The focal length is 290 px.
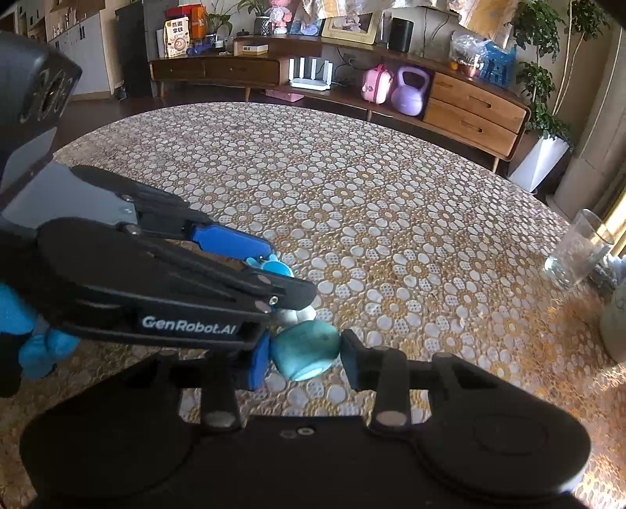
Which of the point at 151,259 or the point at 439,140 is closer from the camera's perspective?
the point at 151,259

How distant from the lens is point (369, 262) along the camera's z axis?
22.7 centimetres

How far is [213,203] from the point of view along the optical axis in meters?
0.261

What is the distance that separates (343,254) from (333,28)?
1.769 metres

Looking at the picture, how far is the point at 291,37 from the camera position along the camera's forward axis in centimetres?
131.5

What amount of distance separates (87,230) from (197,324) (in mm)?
50

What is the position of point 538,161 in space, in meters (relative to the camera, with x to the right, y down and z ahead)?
(1.193, -0.545, 1.075)

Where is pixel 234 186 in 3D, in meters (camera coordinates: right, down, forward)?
(-0.072, -0.080, 0.278)

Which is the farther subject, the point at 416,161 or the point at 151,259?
the point at 416,161

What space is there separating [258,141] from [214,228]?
0.221 m

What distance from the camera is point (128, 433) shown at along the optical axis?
0.045 m

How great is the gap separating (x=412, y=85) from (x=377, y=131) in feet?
3.854

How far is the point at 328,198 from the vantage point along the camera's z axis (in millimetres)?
275

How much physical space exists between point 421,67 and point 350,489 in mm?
1601

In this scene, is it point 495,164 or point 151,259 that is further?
point 495,164

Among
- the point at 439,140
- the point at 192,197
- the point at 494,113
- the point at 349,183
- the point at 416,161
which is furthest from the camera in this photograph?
the point at 439,140

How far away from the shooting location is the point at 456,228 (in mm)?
265

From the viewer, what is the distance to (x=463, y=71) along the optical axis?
3.533ft

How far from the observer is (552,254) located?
0.778ft

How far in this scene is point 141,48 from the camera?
150.2 centimetres

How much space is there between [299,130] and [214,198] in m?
0.181

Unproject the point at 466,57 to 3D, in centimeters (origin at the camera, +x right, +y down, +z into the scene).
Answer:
(79.4, -104.5, 100.5)

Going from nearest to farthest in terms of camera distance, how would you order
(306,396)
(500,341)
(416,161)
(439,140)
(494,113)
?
(306,396) < (500,341) < (416,161) < (494,113) < (439,140)
